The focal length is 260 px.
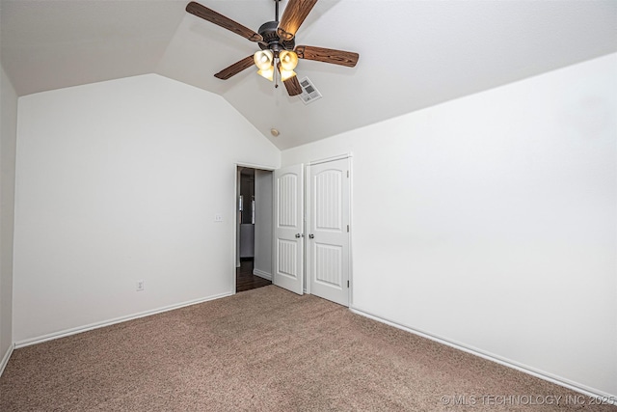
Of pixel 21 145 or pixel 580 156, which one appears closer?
pixel 580 156

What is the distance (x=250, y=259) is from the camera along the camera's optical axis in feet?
23.5

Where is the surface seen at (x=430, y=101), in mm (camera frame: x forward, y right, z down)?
(2658, 1231, -1051)

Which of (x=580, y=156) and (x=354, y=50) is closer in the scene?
(x=580, y=156)

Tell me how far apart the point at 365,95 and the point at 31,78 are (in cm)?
312

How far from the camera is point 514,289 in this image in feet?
7.20

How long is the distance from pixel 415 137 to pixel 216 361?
115 inches

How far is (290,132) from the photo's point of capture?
406 centimetres

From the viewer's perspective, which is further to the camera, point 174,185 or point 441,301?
point 174,185

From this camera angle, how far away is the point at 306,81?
120 inches

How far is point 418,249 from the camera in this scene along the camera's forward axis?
2.80 metres

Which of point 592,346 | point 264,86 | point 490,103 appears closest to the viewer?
point 592,346

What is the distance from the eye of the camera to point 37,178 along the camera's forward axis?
2.60 m

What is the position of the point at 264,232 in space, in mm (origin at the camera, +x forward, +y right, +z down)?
(5094, -848, 503)

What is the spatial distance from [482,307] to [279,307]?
2.32 m

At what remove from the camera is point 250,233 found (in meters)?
6.93

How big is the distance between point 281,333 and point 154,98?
323cm

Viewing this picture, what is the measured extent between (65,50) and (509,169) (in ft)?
12.4

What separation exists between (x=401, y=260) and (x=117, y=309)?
10.9 ft

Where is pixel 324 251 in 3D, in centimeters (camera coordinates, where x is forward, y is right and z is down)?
(387, 23, 66)

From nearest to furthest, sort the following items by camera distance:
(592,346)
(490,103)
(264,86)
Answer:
(592,346) < (490,103) < (264,86)

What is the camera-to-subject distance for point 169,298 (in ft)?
11.3

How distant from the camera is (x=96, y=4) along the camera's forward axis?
175 cm
